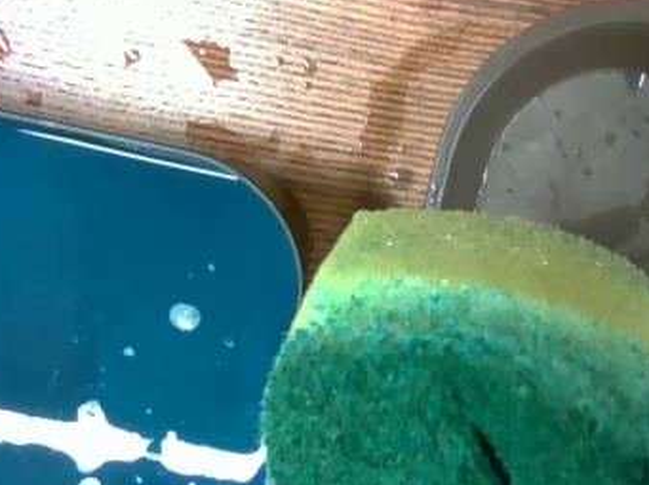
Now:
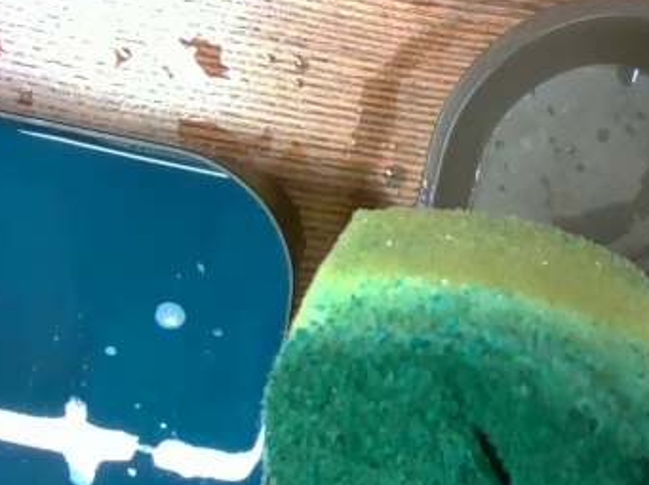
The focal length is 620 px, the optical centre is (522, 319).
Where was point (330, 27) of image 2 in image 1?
[338, 30]
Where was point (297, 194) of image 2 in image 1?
[305, 196]
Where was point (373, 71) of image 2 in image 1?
[381, 74]
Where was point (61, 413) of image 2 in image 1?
[74, 417]
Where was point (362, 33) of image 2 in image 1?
[370, 36]
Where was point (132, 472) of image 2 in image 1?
[138, 479]
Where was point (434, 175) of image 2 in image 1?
[442, 178]
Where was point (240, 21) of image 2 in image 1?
[249, 24]
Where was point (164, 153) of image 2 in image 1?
[173, 154]
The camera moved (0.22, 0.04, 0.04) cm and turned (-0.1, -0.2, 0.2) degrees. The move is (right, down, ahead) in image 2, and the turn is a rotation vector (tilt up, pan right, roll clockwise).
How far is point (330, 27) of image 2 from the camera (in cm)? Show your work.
Match in image 1: (338, 30)
Lens distortion: small
Corrected for the turn = (338, 30) rotated by (0.1, 0.2, -0.2) degrees = (339, 30)
Shift in x = 339 - 330 = 9 px, too small to triangulate
Depth by eye: about 15.2 cm
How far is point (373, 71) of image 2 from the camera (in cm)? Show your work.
Match in image 1: (381, 74)
Lens distortion: small
Corrected for the turn = (381, 74) rotated by (0.1, 0.2, -0.2) degrees = (382, 73)
Shift in x = 382 - 373 = 9 px, too small to triangulate
Depth by eye: about 15.6 cm
